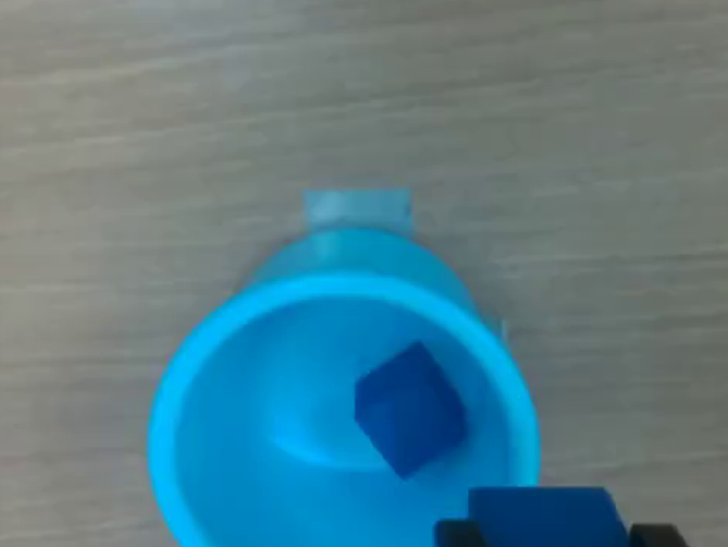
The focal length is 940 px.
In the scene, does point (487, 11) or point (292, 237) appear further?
point (292, 237)

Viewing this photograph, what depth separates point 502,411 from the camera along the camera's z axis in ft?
0.76

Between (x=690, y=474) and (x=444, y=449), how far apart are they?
0.09m

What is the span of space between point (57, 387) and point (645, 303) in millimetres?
196

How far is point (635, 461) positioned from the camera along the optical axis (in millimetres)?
319

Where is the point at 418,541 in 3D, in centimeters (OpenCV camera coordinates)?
(1.5, 7.4, 26.3)

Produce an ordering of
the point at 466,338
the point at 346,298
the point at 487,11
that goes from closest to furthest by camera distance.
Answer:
the point at 466,338 < the point at 487,11 < the point at 346,298

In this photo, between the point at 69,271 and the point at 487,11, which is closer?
the point at 487,11

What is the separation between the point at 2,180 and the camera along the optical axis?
0.971 feet

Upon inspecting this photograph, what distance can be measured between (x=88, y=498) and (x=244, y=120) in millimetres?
145

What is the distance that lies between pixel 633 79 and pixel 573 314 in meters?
0.08

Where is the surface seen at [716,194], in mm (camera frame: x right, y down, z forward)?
(108, -24, 290)

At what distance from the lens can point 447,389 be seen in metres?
0.30

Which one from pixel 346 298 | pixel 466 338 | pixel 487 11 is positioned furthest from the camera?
pixel 346 298

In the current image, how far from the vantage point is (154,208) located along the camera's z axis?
297 millimetres

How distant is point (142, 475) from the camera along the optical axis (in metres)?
0.33

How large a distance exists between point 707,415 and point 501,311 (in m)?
0.08

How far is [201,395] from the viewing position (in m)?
0.26

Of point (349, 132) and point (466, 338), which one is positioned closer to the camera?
point (466, 338)

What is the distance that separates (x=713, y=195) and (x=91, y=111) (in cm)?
19.3

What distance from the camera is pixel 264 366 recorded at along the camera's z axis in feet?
1.00

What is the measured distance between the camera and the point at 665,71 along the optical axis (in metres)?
0.28

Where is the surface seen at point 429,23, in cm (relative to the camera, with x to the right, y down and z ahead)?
(1.9, -7.4, 27.7)
